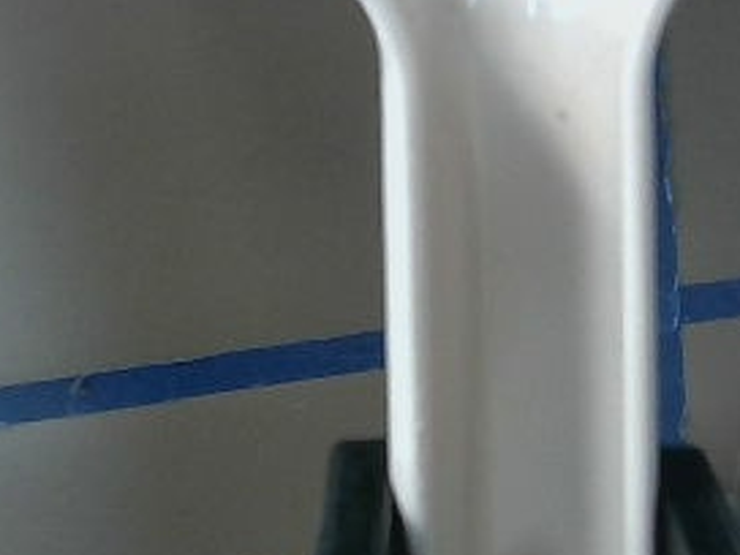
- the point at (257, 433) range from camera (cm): 29.9
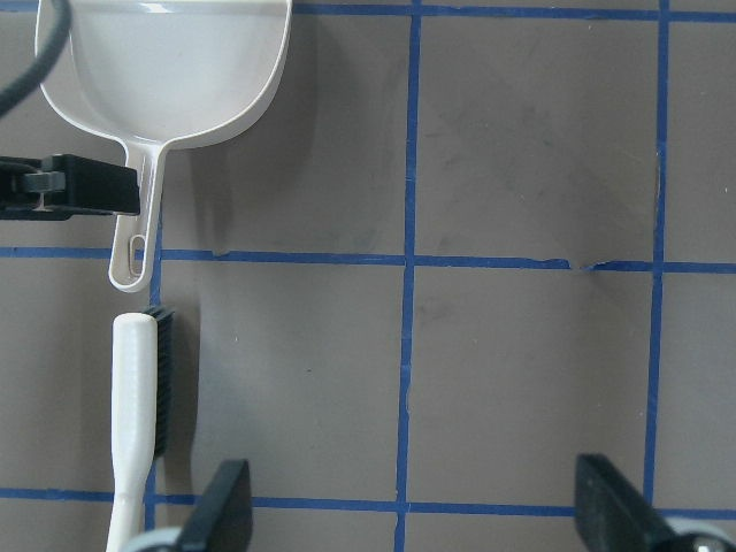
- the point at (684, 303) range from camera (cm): 50.6
